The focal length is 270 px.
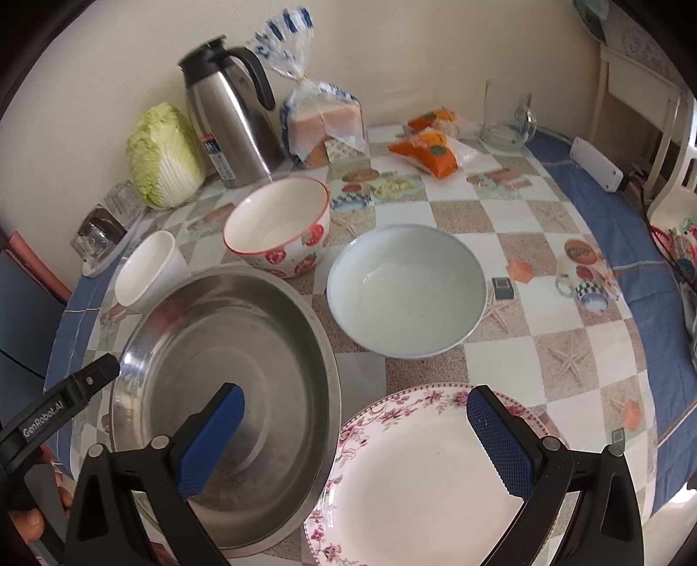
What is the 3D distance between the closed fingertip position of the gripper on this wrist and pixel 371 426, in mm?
63

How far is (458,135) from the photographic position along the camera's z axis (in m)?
0.354

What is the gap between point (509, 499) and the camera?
131 mm

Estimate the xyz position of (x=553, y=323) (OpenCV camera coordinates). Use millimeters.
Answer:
(183, 15, 195)

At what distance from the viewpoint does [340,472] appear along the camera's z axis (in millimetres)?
161

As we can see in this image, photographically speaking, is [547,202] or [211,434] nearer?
[211,434]

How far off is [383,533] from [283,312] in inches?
7.15

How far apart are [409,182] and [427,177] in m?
0.027

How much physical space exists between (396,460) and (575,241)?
30.8 centimetres

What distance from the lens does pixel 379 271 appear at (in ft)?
0.724

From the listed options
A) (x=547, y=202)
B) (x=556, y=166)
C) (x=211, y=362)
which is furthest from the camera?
(x=556, y=166)

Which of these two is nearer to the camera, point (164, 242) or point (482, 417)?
point (482, 417)

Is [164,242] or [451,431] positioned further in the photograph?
[164,242]

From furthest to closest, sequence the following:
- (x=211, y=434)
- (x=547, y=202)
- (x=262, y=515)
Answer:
(x=547, y=202) → (x=262, y=515) → (x=211, y=434)

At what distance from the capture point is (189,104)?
0.901 feet

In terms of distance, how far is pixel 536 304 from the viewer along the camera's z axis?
20.7cm

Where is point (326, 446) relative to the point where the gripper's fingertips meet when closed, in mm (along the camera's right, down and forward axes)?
(-15, 39, 1)

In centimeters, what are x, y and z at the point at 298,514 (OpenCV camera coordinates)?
(-3.0, 11.3, 11.1)

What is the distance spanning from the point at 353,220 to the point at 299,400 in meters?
0.210

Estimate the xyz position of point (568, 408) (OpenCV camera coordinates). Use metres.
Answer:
(0.179, 0.084, 0.156)

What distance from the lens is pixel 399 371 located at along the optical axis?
0.676 feet

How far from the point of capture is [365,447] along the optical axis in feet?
0.559

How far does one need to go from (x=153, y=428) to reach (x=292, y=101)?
1.420 ft

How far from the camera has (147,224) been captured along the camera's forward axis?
43.2 cm

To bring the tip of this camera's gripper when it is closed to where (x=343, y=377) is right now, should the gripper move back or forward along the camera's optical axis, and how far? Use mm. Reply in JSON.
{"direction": "forward", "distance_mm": 83}

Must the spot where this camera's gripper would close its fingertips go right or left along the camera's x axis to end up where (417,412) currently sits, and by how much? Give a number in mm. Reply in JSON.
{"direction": "right", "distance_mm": 45}

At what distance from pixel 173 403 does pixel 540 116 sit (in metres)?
0.766
